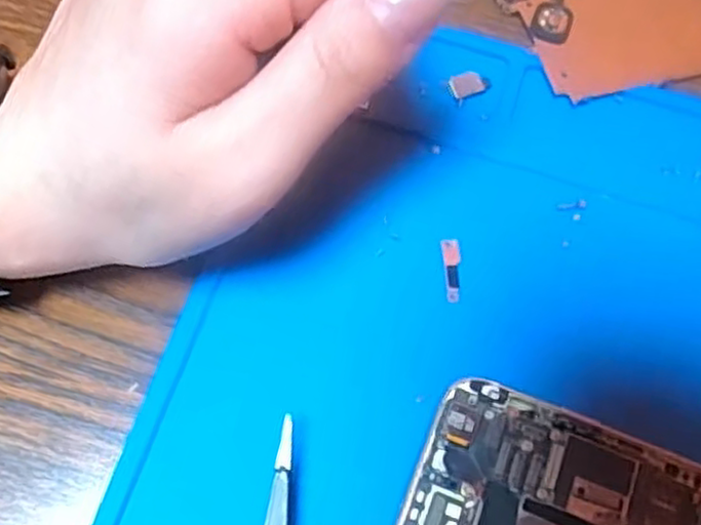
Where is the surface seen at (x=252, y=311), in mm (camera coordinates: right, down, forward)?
(-26, 13, 195)

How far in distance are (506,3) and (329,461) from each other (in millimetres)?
156

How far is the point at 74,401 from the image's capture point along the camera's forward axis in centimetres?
18.5

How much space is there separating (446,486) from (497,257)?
0.212 feet

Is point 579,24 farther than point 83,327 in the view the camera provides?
Yes

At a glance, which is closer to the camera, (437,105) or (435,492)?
(435,492)

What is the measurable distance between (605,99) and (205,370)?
0.144m

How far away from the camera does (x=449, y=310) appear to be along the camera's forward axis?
0.645 ft

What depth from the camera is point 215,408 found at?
18.6cm

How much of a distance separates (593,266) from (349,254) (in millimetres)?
69

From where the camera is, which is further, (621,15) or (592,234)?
(621,15)

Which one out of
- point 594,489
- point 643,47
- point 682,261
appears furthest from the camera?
point 643,47

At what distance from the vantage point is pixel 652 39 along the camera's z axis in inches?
9.12

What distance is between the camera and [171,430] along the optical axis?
0.182m

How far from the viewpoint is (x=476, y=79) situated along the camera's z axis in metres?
0.223

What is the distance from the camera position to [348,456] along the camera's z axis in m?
0.182

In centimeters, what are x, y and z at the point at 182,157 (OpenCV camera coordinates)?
(-3.2, -2.0, 13.9)

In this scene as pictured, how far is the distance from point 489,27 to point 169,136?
0.438 feet

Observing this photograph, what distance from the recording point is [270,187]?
0.145 meters

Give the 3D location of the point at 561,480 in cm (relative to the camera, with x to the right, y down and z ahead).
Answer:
(5.2, 5.3, 17.6)

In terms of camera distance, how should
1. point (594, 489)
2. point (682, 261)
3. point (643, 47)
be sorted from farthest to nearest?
point (643, 47) > point (682, 261) > point (594, 489)

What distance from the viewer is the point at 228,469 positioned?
18.2 centimetres

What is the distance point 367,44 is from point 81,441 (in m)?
0.120
